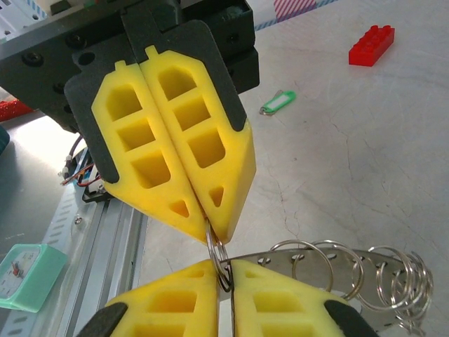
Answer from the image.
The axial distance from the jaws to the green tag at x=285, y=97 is 309 mm.
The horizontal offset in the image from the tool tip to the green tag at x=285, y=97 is 84 mm right.
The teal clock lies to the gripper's left.
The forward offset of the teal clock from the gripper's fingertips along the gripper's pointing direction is 134 mm.
